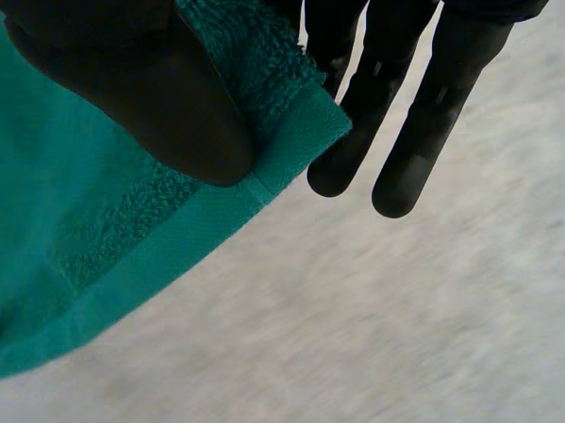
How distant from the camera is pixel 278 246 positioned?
1.827ft

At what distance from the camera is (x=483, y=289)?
610 millimetres

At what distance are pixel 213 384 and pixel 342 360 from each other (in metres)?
0.19

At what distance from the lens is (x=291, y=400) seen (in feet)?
1.73

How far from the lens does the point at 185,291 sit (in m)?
0.52

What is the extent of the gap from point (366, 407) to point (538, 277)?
37.1 centimetres

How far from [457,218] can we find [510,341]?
0.22m

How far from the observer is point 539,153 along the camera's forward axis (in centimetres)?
67.5

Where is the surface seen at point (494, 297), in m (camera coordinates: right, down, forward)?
(0.351, 0.142, 0.612)

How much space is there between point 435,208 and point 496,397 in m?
0.31

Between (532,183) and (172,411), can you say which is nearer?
(172,411)

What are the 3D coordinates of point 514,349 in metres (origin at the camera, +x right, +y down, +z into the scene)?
(0.378, 0.225, 0.604)

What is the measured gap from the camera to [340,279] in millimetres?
567

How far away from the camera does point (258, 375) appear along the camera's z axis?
524 mm

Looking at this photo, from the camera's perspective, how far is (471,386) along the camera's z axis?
1.903 feet

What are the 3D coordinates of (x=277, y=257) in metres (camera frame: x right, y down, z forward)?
(-0.007, 0.068, 0.554)

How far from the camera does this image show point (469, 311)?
599 mm

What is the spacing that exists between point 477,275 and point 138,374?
1.772 ft

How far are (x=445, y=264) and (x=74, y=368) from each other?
56.2 cm

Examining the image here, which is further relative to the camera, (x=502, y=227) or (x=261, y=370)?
(x=502, y=227)
